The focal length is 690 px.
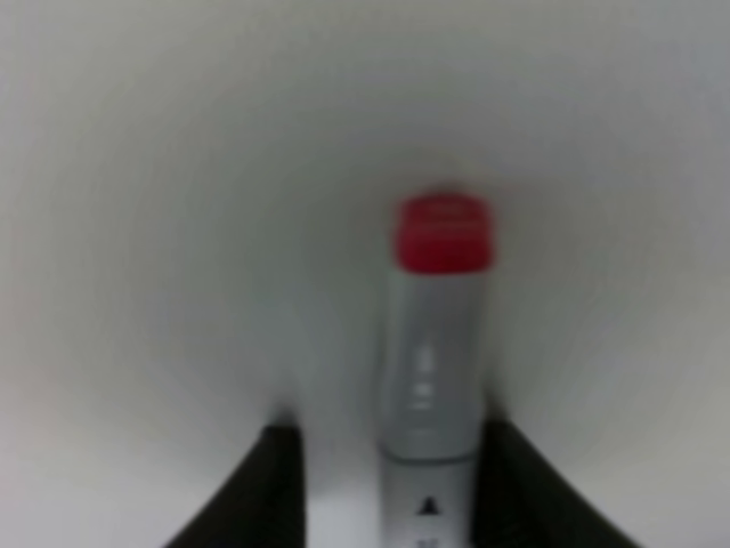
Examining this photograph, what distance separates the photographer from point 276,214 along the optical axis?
0.091 metres

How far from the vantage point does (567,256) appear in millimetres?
97

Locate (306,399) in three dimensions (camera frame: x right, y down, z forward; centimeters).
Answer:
(-0.9, 2.0, 10.7)

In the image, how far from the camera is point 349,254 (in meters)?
0.095

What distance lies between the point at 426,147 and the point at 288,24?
0.073ft

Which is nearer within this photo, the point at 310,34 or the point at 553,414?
the point at 310,34

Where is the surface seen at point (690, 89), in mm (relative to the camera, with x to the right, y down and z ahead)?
(40, -22, 86)

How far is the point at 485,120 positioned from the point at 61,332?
66mm

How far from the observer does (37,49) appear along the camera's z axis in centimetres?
8.0

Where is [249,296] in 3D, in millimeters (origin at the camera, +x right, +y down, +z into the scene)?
(-16, 4, 97)

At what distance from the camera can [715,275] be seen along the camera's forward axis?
0.099 meters

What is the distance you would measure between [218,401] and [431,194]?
1.79 inches

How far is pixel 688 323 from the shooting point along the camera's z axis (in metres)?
0.103

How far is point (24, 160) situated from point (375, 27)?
4.6 centimetres

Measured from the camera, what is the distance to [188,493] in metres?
0.116

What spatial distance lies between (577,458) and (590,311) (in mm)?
29

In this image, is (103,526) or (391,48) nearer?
(391,48)

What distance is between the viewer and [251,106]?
3.29 inches

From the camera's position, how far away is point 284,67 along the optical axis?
8.1 centimetres

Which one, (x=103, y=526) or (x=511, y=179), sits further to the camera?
(x=103, y=526)

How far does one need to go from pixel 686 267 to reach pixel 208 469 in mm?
79
